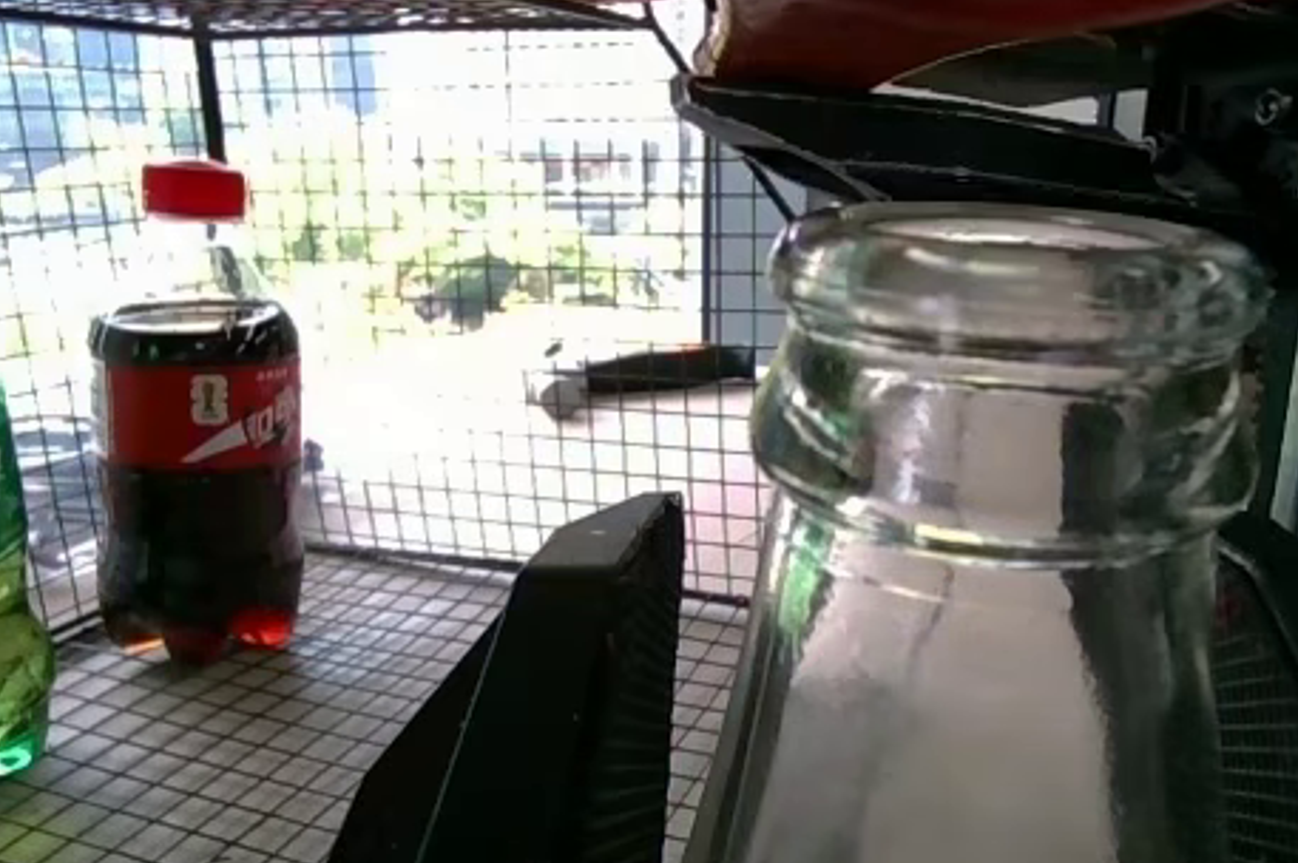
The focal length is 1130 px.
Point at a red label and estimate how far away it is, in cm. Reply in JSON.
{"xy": [160, 415], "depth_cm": 33.4}
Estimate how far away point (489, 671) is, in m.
0.072
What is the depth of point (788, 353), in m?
0.080
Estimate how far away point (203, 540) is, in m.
0.351
